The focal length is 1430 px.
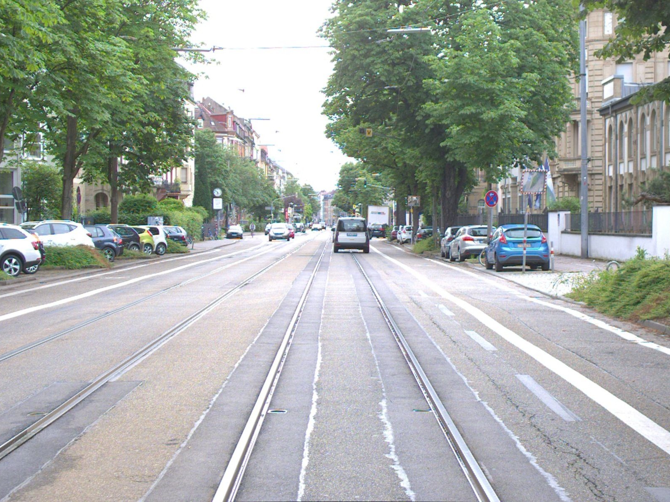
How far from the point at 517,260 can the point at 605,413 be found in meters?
32.7

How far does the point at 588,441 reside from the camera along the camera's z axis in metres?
10.2

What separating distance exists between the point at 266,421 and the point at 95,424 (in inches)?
51.1

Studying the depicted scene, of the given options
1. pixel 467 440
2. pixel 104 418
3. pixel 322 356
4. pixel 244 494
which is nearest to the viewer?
pixel 244 494

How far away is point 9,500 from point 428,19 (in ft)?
190

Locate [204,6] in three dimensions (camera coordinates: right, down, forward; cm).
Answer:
(-532, -993, 5862)

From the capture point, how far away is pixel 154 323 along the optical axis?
70.3ft

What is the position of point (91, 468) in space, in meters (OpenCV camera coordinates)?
(-1.52, 1.36, 9.00)

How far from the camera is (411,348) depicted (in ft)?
57.6

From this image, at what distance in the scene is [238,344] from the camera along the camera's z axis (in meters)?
17.6

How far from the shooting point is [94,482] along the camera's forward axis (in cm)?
844

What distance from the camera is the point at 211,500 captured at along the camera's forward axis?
798cm

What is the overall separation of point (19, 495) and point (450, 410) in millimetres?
4636

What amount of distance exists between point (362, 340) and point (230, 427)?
7.62 m

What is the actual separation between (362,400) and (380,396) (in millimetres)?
408

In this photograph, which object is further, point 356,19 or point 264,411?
point 356,19

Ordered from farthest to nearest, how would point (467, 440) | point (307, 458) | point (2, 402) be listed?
point (2, 402)
point (467, 440)
point (307, 458)

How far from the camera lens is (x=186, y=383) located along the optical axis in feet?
44.5

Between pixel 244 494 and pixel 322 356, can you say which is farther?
pixel 322 356

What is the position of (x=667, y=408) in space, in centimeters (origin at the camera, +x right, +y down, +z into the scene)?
(284, 134, 1226)

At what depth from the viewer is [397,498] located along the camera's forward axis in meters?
7.98

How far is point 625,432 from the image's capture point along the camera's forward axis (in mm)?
10742
